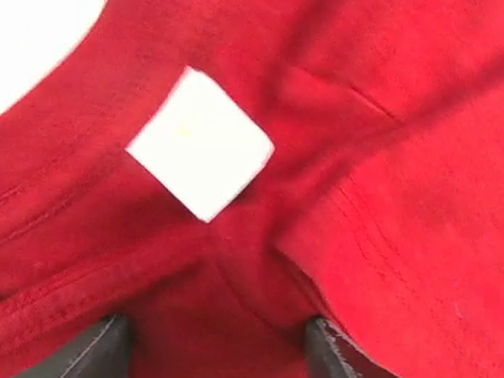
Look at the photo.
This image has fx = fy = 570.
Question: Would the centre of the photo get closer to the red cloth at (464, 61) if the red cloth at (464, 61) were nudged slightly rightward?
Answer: No

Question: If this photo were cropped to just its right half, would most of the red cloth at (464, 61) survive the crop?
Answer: Yes

